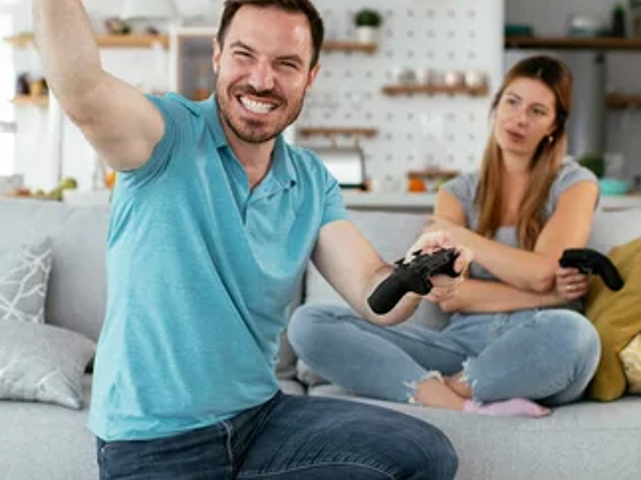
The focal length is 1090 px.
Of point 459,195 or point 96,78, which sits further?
point 459,195

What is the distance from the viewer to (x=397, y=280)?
1.68m

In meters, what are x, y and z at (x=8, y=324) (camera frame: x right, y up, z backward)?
(-0.66, -0.18, -2.28)

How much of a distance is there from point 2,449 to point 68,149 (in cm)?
639

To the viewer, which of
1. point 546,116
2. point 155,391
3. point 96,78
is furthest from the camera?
point 546,116

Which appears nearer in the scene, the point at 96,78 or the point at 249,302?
the point at 96,78

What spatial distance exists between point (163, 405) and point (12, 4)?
741 cm

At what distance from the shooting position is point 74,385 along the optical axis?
216 cm

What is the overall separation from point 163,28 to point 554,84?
18.6 feet

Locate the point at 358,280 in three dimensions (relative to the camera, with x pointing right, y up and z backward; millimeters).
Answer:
(64, -69, -1859)

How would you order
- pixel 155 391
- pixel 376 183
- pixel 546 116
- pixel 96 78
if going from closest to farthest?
pixel 96 78 < pixel 155 391 < pixel 546 116 < pixel 376 183

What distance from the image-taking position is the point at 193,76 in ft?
25.0

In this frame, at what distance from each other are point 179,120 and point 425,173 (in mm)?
5770

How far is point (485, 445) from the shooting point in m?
2.11

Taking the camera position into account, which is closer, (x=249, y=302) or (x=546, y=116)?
(x=249, y=302)

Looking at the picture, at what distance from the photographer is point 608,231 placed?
2.79 m

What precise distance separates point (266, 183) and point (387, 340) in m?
0.75

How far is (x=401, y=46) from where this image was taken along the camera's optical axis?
7415 millimetres

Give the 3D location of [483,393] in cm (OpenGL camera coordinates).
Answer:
(33, -31, -219)

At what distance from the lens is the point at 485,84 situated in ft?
23.8

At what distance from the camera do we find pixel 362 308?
6.18 feet

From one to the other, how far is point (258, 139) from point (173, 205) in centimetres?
16

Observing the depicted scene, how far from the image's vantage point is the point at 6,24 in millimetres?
9086
